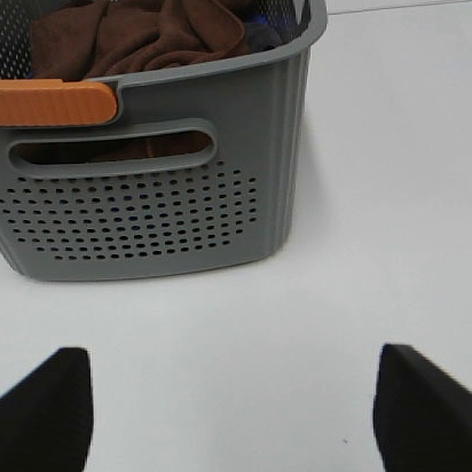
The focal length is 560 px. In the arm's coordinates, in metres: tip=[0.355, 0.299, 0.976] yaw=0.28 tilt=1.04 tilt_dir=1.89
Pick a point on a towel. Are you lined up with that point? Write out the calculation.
Towel: pixel (142, 39)
Where the gripper would land, going straight down: below the picture
Offset right in the picture ~ -0.078 m
Offset up in the picture ~ 0.374 m
Picture right, in the arm's axes = (cos(yaw), sin(yaw)) = (cos(0.28), sin(0.28)) = (0.961, 0.276)
Picture up, in the arm's axes = (-sin(yaw), cos(yaw)) = (-0.276, 0.961)
Move = offset right * picture right + offset up * picture up = -0.078 * (0.961, 0.276) + 0.374 * (-0.276, 0.961) = (-0.178, 0.338) m
New position = tip + move = (0.355, 0.299) + (-0.178, 0.338) = (0.177, 0.637) m
Distance to move = sqrt((-0.178)**2 + 0.338**2) = 0.382 m
Lined up (within 0.02 m)? 0.382 >= 0.02, so no
